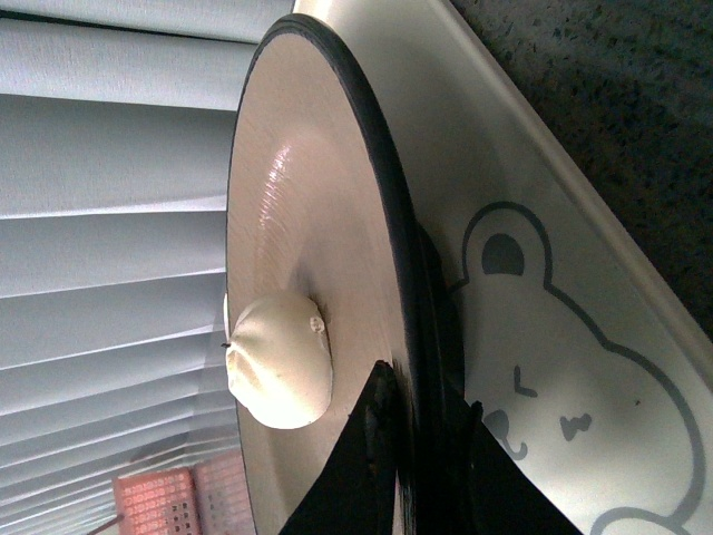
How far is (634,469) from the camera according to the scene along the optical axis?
9.3 centimetres

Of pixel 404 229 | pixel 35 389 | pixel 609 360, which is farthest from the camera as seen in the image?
pixel 35 389

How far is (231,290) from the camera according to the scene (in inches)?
10.30

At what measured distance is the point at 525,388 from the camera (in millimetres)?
120

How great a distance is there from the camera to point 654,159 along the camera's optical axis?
0.09 metres

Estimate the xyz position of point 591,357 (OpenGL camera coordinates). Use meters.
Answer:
(0.054, -0.019, -0.101)

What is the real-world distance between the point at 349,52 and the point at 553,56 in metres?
0.05

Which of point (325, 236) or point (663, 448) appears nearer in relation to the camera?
point (663, 448)

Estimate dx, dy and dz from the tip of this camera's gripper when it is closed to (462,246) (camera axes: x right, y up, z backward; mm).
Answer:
(25, 30, -35)

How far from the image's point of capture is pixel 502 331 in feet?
0.41

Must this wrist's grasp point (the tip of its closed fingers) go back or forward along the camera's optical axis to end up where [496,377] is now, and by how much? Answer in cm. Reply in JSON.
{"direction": "forward", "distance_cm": 2.9}

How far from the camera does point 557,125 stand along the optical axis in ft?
0.35

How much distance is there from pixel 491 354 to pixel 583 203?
51mm

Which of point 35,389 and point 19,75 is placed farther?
point 35,389

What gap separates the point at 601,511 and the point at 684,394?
38 millimetres

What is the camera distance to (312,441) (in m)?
0.19

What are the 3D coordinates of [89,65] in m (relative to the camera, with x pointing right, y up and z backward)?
(-0.145, 0.113, -0.239)

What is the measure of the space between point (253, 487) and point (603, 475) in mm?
187

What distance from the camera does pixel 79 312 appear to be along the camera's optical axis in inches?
20.18

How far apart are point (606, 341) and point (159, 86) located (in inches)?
10.46

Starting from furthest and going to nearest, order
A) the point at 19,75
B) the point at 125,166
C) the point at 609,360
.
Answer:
the point at 125,166 > the point at 19,75 > the point at 609,360

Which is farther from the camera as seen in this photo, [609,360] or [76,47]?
[76,47]

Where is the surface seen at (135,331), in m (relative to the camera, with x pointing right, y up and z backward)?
(-0.282, -0.075, -0.562)

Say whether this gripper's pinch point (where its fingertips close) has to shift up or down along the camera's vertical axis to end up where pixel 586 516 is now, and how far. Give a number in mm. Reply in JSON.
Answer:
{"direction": "down", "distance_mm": 36}

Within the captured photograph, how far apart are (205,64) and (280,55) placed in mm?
149

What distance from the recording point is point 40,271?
0.40 metres

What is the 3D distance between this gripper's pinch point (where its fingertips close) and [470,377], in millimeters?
49
